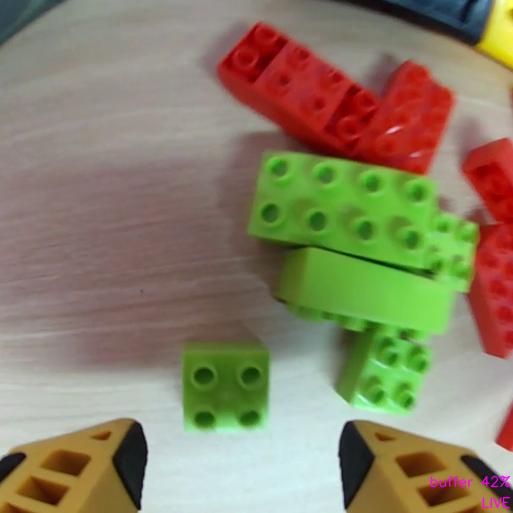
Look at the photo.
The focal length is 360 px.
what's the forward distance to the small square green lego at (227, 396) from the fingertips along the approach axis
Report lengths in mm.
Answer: approximately 27mm
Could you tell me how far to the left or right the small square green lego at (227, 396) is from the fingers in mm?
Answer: 6mm to the left
